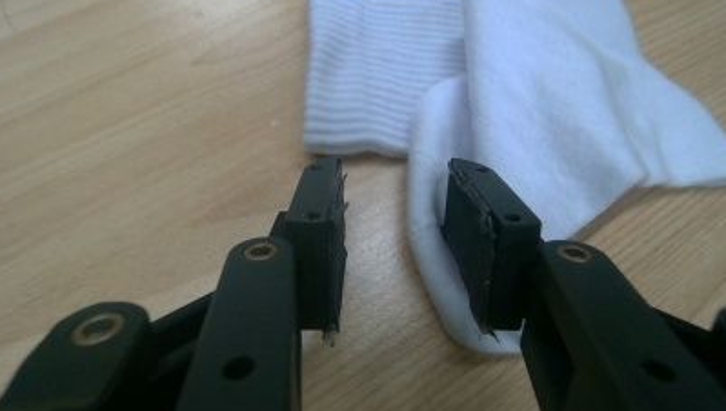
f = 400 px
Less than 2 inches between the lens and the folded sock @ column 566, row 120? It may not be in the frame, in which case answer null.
No
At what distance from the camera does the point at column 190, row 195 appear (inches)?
4.7 inches
